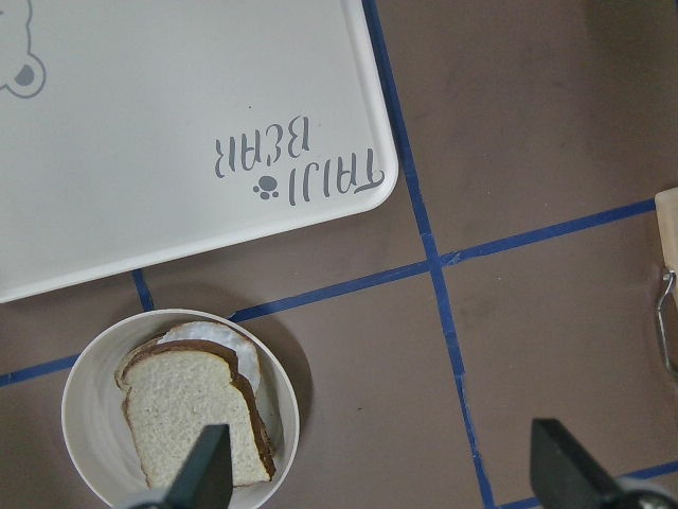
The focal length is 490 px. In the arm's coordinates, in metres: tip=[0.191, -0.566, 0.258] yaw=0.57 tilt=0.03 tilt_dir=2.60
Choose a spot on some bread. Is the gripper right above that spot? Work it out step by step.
Bread: pixel (184, 386)
Going straight down, the gripper lands at: (359, 295)
Offset right in the image ≈ -0.137 m
Offset up in the image ≈ -0.060 m
Image right, in the arm's axes = (cos(yaw), sin(yaw)) = (cos(0.57), sin(0.57)) = (0.842, 0.540)
Image up, in the arm's axes = (-sin(yaw), cos(yaw)) = (-0.540, 0.842)
Move = offset right × image right + offset up × image up = -0.137 × (0.842, 0.540) + (-0.060) × (-0.540, 0.842) = (-0.083, -0.124) m
Target = tip + move = (0.191, -0.566) + (-0.083, -0.124) = (0.108, -0.690) m
Length of the move = √((-0.083)² + (-0.124)²) = 0.149 m
Lined up (within 0.02 m)? 0.149 ≥ 0.02, so no
